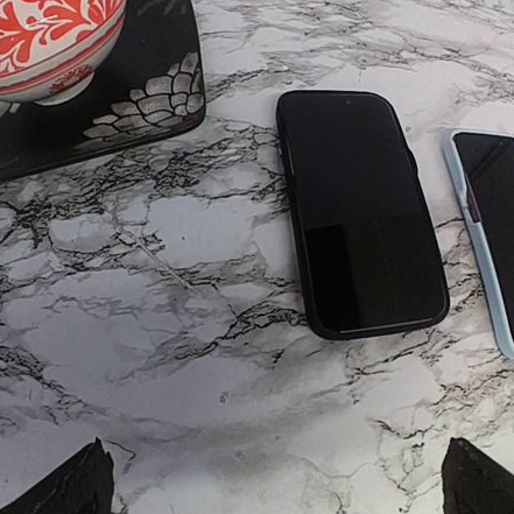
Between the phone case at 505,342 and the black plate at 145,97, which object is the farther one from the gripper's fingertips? The black plate
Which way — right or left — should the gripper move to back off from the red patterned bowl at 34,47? Right
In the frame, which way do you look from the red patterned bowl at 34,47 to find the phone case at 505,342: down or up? Down
